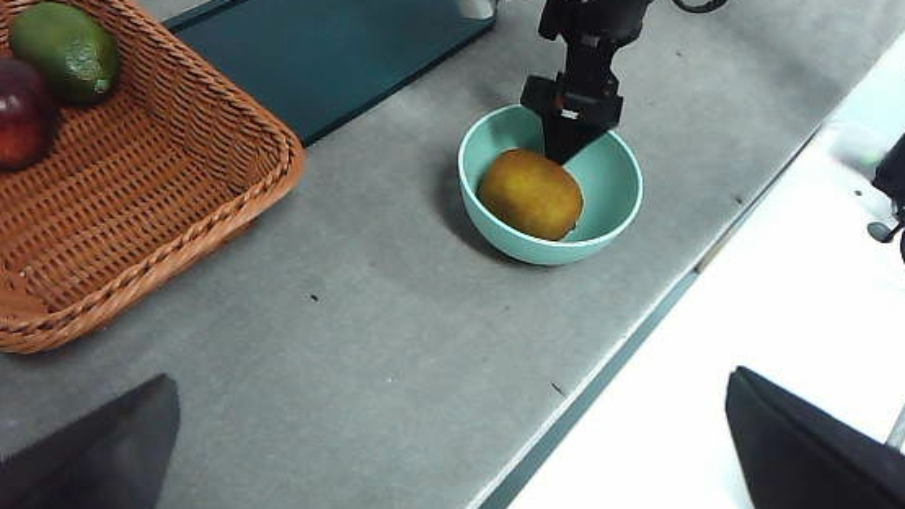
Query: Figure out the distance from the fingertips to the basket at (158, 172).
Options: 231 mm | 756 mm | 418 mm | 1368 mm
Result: 418 mm
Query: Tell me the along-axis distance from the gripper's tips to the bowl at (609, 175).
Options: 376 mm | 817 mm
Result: 376 mm
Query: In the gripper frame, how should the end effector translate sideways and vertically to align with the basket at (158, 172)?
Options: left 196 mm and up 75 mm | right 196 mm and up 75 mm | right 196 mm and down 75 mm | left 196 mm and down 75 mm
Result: left 196 mm and down 75 mm
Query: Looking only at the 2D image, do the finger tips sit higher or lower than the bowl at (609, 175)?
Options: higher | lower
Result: lower
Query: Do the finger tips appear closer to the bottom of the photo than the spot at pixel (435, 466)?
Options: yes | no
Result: no
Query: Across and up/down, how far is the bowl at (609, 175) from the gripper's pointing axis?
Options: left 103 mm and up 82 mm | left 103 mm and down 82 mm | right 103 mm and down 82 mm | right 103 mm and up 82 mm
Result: right 103 mm and down 82 mm
